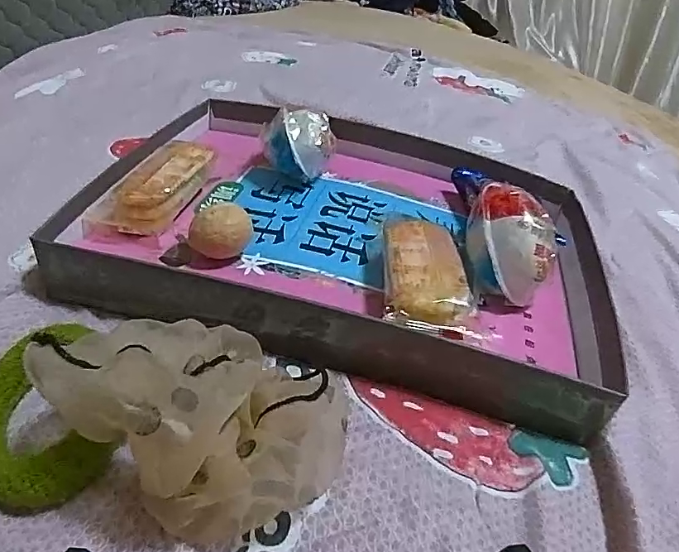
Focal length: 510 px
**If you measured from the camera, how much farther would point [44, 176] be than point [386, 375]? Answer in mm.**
113

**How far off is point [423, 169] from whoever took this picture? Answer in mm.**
400

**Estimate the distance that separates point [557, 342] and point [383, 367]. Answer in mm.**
110

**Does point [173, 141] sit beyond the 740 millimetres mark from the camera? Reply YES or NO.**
NO

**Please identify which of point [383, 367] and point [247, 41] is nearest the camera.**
point [383, 367]

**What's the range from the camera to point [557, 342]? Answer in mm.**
263

